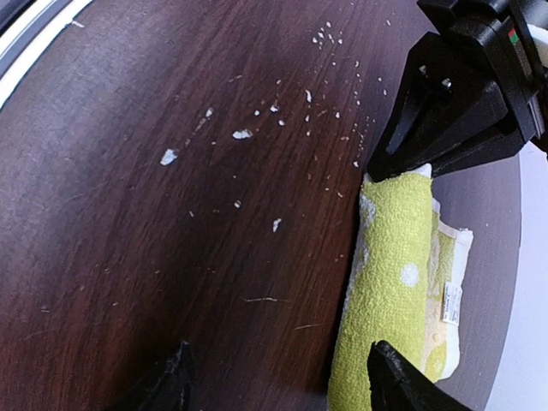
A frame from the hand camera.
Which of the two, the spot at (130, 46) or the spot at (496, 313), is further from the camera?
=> spot at (496, 313)
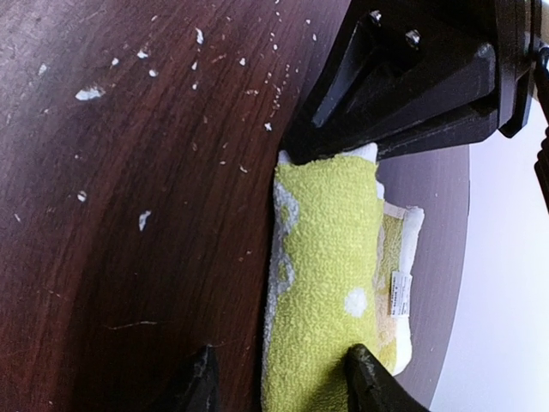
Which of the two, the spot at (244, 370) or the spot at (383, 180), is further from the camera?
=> spot at (383, 180)
